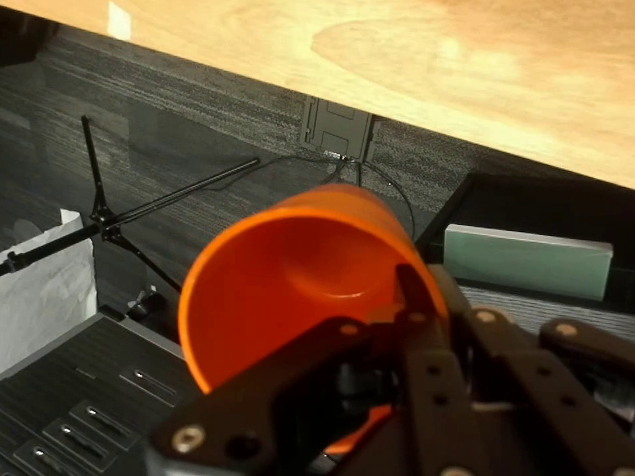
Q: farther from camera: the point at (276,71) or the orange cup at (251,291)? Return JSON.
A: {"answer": "point at (276,71)"}
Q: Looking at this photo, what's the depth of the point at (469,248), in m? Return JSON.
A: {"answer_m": 0.691}
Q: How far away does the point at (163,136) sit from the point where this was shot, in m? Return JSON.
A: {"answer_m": 1.411}
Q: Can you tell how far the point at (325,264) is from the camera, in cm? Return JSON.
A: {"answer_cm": 21.5}
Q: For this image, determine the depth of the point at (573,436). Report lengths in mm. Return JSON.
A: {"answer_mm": 76}
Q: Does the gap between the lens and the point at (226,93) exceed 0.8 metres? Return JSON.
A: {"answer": true}
